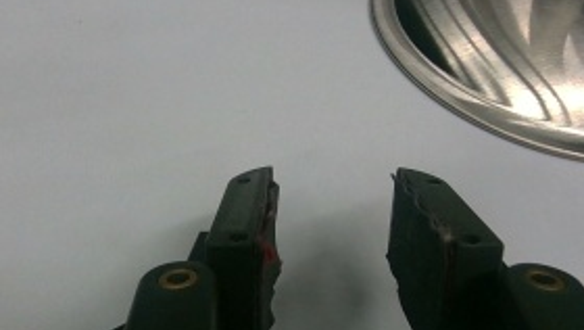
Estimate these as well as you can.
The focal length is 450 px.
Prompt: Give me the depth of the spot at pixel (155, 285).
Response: Approx. 6.4 centimetres.

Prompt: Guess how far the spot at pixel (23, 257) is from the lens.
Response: Approx. 11.7 centimetres.

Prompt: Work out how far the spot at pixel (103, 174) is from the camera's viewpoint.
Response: Approx. 13.5 centimetres.

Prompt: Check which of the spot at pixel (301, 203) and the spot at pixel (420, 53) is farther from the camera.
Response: The spot at pixel (420, 53).

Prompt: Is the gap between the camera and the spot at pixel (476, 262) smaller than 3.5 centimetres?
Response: No.

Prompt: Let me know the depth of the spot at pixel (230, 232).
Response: Approx. 7.2 centimetres.

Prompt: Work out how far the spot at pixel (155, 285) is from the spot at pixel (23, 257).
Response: Approx. 7.4 centimetres.

